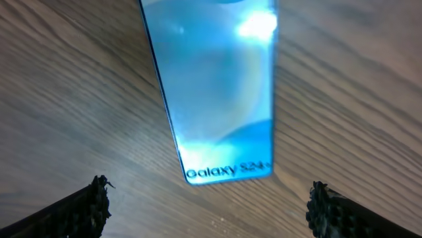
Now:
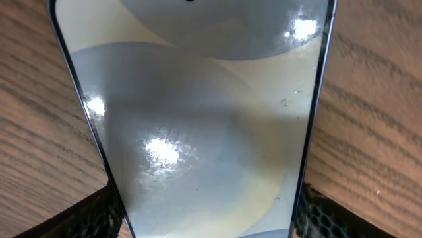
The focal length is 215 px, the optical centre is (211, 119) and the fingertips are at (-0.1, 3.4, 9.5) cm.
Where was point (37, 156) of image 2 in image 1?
[99, 79]
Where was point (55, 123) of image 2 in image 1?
[112, 57]
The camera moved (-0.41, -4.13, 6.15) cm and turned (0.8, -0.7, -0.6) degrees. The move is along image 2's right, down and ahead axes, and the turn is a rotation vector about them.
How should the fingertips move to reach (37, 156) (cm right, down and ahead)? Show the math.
Match in image 1: (99, 79)
Lens distortion: small
With the camera's turn undone = (99, 79) rotated by (-0.8, 0.7, 0.6) degrees = (103, 81)
Disparity in y = 81 − 156 = -75 px
Pixels from centre = 81 − 119 = -38 px
Depth = (focal length × move down − pixels from centre × move ahead) ÷ disparity = (215 × (-4.13) − (-38) × 6.15) ÷ (-75) = (-887.95 − (-233.7)) ÷ (-75) = -654.25 ÷ (-75) = 8.7 cm
Right of the camera = (x − centre x) × depth ÷ focal length = (37 − 211) × 8.7 ÷ 215 = -7.0 cm
Down from the camera = (y − centre y) × depth ÷ focal length = (156 − 119) × 8.7 ÷ 215 = 1.5 cm
Offset = (right, down, depth) − fingertips = (-7.0, 1.5, 8.7) − (-0.1, 3.4, 9.5) = (-6.9, -1.9, -0.8) cm
Between the fingers? no
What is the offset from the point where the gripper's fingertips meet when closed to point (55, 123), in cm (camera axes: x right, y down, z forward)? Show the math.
Match in image 1: (112, 57)
Lens distortion: small
With the camera's turn undone = (112, 57) rotated by (-0.8, 0.7, 0.6) degrees = (116, 60)
Disparity in y = 60 − 123 = -63 px
Pixels from centre = 60 − 119 = -59 px
Depth = (focal length × move down − pixels from centre × move ahead) ÷ disparity = (215 × (-4.13) − (-59) × 6.15) ÷ (-63) = (-887.95 − (-362.85)) ÷ (-63) = -525.1 ÷ (-63) = 8.3 cm
Right of the camera = (x − centre x) × depth ÷ focal length = (55 − 211) × 8.3 ÷ 215 = -6.0 cm
Down from the camera = (y − centre y) × depth ÷ focal length = (123 − 119) × 8.3 ÷ 215 = 0.2 cm
Offset = (right, down, depth) − fingertips = (-6.0, 0.2, 8.3) − (-0.1, 3.4, 9.5) = (-5.9, -3.2, -1.2) cm
Between the fingers? no
